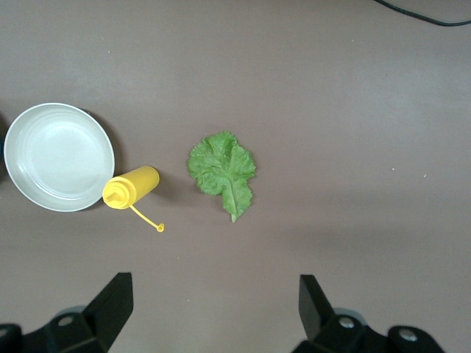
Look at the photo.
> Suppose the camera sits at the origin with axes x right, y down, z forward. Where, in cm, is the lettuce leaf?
(-2.8, -2.2, 52.6)
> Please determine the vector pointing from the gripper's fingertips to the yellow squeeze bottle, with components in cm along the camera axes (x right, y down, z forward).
(-14.3, -4.5, 23.9)
